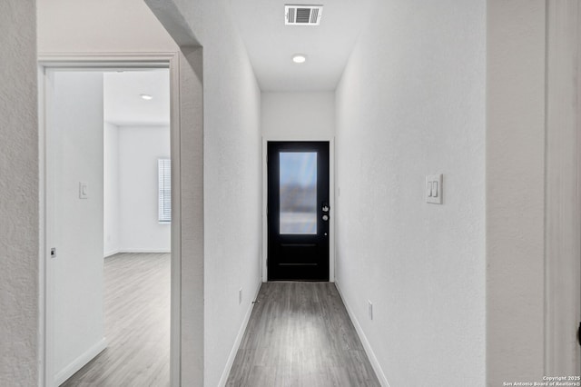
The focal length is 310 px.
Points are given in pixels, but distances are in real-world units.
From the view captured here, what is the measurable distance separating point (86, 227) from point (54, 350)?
83cm

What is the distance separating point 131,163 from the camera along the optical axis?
662 centimetres

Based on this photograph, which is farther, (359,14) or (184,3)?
(359,14)

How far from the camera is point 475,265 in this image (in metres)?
0.99

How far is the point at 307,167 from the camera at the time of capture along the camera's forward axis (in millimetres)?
4340

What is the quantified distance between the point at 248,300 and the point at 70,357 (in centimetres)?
149

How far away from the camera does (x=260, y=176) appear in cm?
423

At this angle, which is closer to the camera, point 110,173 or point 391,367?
point 391,367

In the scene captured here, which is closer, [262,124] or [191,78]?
[191,78]

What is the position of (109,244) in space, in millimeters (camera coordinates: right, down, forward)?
(-3678, 1042, 6270)

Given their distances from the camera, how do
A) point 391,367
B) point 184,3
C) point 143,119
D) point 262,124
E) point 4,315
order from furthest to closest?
point 143,119
point 262,124
point 391,367
point 184,3
point 4,315

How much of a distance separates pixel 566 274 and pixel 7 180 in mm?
1297

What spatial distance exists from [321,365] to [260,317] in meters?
1.01

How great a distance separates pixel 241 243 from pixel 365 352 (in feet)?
4.46

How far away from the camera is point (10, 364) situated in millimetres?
535

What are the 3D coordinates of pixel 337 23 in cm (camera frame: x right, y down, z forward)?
(39, -140, 254)

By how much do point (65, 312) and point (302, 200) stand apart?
2.90 metres

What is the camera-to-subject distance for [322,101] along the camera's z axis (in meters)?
4.34

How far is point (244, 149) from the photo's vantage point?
2.98 m

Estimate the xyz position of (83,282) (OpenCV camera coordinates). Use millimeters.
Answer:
(-1559, 668, 2330)

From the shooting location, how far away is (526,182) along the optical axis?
90 centimetres

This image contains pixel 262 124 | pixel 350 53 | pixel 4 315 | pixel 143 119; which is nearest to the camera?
pixel 4 315

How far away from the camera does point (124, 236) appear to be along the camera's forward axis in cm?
663
